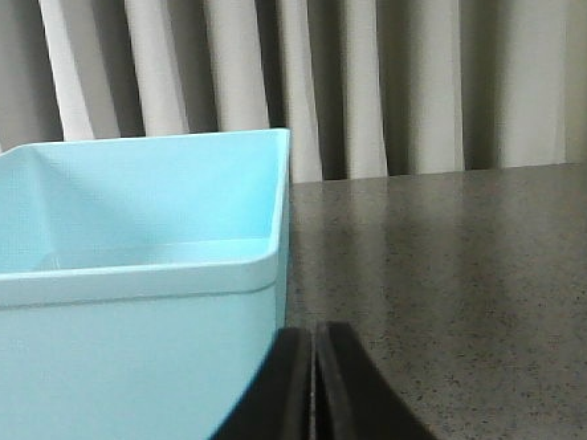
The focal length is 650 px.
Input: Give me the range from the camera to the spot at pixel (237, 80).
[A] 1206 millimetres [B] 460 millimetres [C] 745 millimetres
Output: C
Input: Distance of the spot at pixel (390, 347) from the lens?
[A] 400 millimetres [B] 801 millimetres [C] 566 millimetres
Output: A
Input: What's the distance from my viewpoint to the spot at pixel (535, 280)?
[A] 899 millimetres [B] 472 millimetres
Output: B
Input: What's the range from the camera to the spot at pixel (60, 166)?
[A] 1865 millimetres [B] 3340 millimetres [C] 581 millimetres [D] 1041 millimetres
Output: C
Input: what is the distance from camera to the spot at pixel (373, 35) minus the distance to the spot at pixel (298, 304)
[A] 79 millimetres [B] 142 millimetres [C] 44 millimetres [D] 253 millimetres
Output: D
